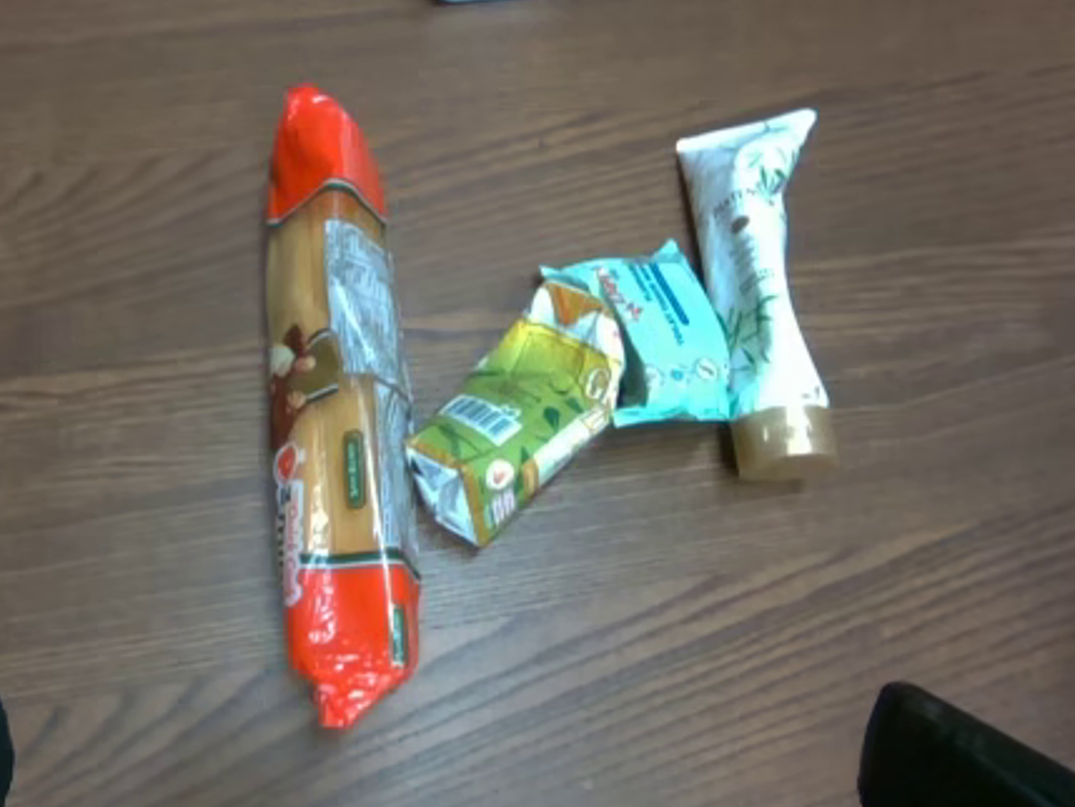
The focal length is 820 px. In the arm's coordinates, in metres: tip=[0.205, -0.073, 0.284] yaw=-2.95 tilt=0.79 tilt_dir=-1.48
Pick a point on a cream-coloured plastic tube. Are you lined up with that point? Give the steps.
Cream-coloured plastic tube: at (737, 161)
Spot straight below the gripper: (349, 719)
Gap right in the image ≈ 0.194 m
Gap up in the image ≈ 0.282 m
Image right, in the arm's axes = (cos(yaw), sin(yaw)) = (cos(-2.95), sin(-2.95)) = (-0.982, -0.190)
Image up, in the arm's axes = (-sin(yaw), cos(yaw)) = (0.190, -0.982)
Move = gap right · image right + gap up · image up = 0.194 · (-0.982, -0.190) + 0.282 · (0.190, -0.982) = (-0.137, -0.314) m
Goal = tip + move = (0.205, -0.073) + (-0.137, -0.314) = (0.068, -0.387) m
Length of the move = √((-0.137)² + (-0.314)²) = 0.343 m
Lined up (within 0.02 m)? 0.343 ≥ 0.02, so no
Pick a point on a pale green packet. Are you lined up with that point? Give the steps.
Pale green packet: at (677, 367)
Spot straight below the gripper: (349, 719)
Gap right in the image ≈ 0.148 m
Gap up in the image ≈ 0.160 m
Image right, in the arm's axes = (cos(yaw), sin(yaw)) = (cos(-2.95), sin(-2.95)) = (-0.982, -0.190)
Image up, in the arm's axes = (-sin(yaw), cos(yaw)) = (0.190, -0.982)
Move = gap right · image right + gap up · image up = 0.148 · (-0.982, -0.190) + 0.160 · (0.190, -0.982) = (-0.115, -0.185) m
Goal = tip + move = (0.205, -0.073) + (-0.115, -0.185) = (0.090, -0.258) m
Length of the move = √((-0.115)² + (-0.185)²) = 0.218 m
Lined up (within 0.02 m)? 0.218 ≥ 0.02, so no
